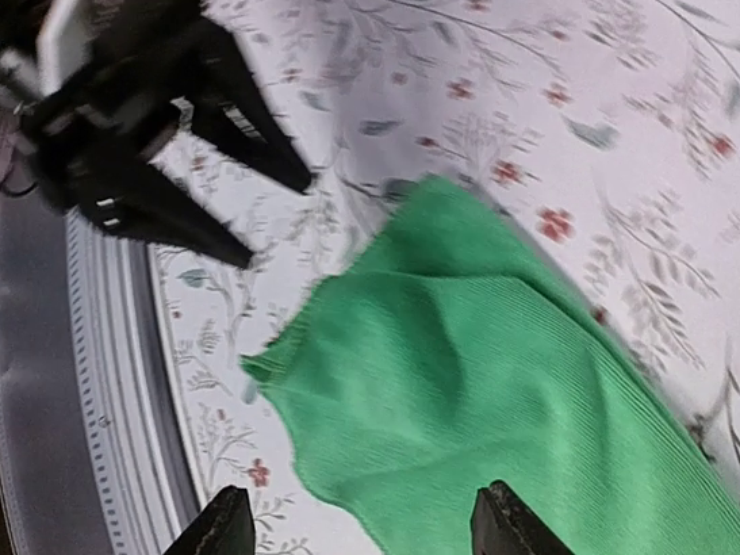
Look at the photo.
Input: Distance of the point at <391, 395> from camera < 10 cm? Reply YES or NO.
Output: NO
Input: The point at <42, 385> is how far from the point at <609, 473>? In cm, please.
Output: 58.6 cm
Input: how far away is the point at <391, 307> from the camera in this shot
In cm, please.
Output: 19.4 cm
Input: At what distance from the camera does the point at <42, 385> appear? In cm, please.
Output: 45.9 cm
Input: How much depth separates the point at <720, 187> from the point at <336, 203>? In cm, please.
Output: 10.4 cm
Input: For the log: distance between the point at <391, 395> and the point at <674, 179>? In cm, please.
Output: 16.3 cm
